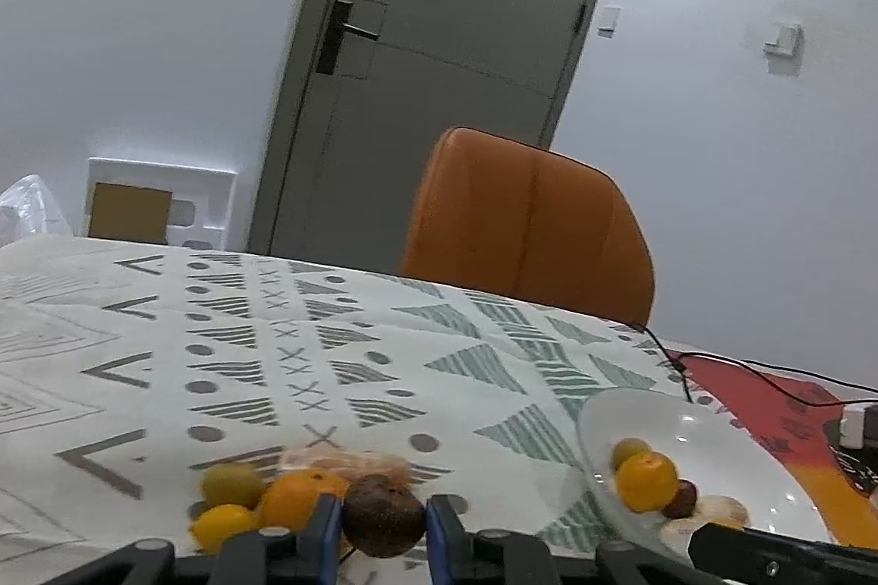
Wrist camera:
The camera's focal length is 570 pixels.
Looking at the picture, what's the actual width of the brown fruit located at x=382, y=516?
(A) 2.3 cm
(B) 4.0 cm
A
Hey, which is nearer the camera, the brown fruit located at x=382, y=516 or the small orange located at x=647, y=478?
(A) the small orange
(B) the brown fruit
B
